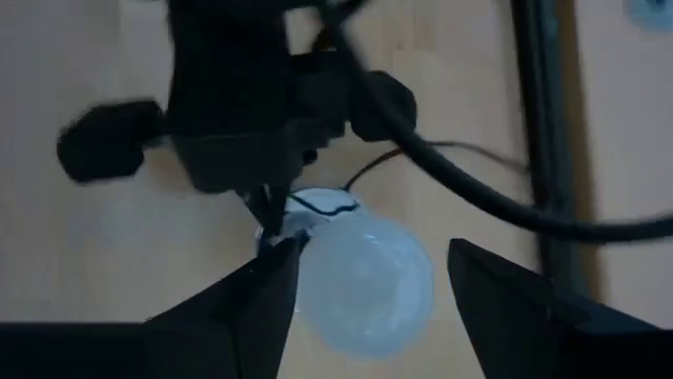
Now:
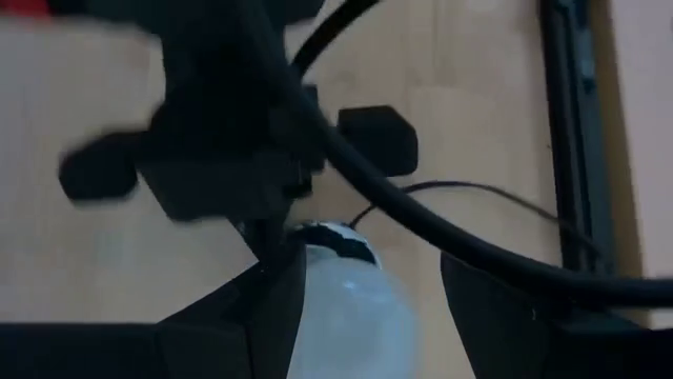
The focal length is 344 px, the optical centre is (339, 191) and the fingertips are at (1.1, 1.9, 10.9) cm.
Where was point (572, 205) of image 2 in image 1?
[540, 157]
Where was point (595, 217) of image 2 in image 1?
[559, 166]
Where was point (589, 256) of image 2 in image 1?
[556, 201]
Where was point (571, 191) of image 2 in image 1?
[539, 143]
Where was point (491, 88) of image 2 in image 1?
[467, 49]
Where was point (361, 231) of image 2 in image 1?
[354, 192]
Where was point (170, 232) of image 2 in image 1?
[171, 204]
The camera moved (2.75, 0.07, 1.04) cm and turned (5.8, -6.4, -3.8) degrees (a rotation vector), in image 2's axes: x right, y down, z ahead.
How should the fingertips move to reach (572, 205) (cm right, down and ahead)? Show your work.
Same point in image 1: (540, 157)
Lens distortion: small
With the camera's turn undone = (540, 157) rotated by (-5.8, 6.4, 3.8) degrees = (595, 206)
Disparity in x = 595 - 572 = 23 px
Pixels from centre = 595 - 339 = 256 px
Depth = (focal length * move right - pixels from centre * move ahead) / disparity = (344 * 2.75 - 256 * 1.04) / 23 = (946 - 266.24) / 23 = 679.76 / 23 = 29.6 cm
Right of the camera ≈ 20.3 cm
Down from the camera ≈ 1.3 cm
From the fingertips = (right, down, depth) - fingertips = (20.3, 1.3, 29.6) - (1.1, 1.9, 10.9) = (19.2, -0.6, 18.7) cm
If I closed now, would that point be between the fingertips? no
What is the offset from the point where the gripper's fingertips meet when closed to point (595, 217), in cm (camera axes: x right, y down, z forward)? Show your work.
Same point in image 1: (559, 166)
Lens distortion: small
With the camera's turn undone = (559, 166) rotated by (-5.8, 6.4, 3.8) degrees = (618, 217)
Disparity in x = 618 - 595 = 23 px
Pixels from centre = 618 - 339 = 279 px
Depth = (focal length * move right - pixels from centre * move ahead) / disparity = (344 * 2.75 - 279 * 1.04) / 23 = (946 - 290.16) / 23 = 655.84 / 23 = 28.5 cm
Right of the camera ≈ 21.5 cm
Down from the camera ≈ 2.2 cm
From the fingertips = (right, down, depth) - fingertips = (21.5, 2.2, 28.5) - (1.1, 1.9, 10.9) = (20.4, 0.3, 17.6) cm
If I closed now, would that point be between the fingertips? no
